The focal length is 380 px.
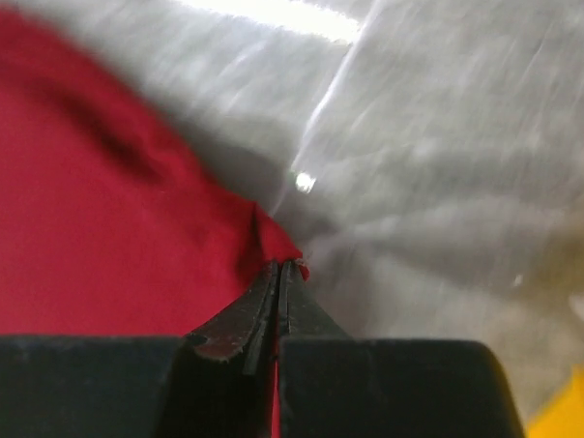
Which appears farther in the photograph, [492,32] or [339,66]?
[339,66]

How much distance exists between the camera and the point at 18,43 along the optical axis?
17.9 cm

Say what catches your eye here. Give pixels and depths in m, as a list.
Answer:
- t-shirt [95,215]: 0.205 m

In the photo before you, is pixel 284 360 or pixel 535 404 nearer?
pixel 284 360

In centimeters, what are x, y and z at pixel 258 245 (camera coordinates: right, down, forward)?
(-1.5, 1.2, 17.4)

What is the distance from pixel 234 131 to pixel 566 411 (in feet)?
0.61

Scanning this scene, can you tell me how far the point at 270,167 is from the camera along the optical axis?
169mm

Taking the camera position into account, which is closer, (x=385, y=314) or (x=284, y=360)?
(x=284, y=360)

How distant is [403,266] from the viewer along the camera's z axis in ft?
0.54

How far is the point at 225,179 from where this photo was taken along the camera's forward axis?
0.587ft

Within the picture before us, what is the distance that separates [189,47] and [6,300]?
0.735 ft

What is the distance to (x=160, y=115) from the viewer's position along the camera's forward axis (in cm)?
17.8

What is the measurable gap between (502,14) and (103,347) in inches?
5.58

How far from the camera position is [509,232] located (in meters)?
0.14

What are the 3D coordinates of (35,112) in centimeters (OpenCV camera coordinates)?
(-12.8, -5.3, 18.8)

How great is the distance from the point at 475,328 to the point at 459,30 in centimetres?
12.0

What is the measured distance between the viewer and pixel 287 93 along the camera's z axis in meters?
0.15

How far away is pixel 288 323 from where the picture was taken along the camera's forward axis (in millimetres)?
85
